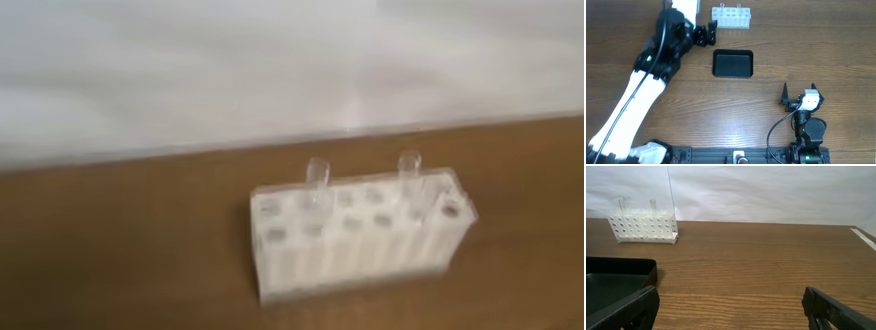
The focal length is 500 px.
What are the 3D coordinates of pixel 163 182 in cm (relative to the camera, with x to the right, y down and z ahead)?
(-12.6, 1.9, 52.0)

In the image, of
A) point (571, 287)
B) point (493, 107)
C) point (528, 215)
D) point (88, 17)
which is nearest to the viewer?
point (88, 17)

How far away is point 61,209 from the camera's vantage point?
19.50 inches

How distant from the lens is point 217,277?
455 millimetres

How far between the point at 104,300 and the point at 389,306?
0.247m

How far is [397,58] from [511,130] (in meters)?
0.201

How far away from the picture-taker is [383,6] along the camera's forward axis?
461mm

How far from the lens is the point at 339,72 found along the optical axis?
51.0 cm

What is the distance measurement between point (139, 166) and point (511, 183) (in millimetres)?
404

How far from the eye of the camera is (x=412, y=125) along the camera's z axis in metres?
0.587

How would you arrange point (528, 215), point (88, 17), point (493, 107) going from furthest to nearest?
point (493, 107) → point (528, 215) → point (88, 17)

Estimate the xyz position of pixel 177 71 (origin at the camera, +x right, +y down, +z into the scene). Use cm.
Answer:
(-10.1, -8.2, 47.6)

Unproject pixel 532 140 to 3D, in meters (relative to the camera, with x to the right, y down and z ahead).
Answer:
(0.298, -0.031, 0.589)

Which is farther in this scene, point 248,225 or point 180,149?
point 180,149

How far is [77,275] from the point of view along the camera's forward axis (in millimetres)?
452

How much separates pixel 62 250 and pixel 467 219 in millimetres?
358

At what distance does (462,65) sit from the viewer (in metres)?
0.526

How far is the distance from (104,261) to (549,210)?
457 millimetres

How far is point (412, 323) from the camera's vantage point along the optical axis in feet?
1.418

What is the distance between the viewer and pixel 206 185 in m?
0.520

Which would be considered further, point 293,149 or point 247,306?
point 293,149

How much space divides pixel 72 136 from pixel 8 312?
171 millimetres

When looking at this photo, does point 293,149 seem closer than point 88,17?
No
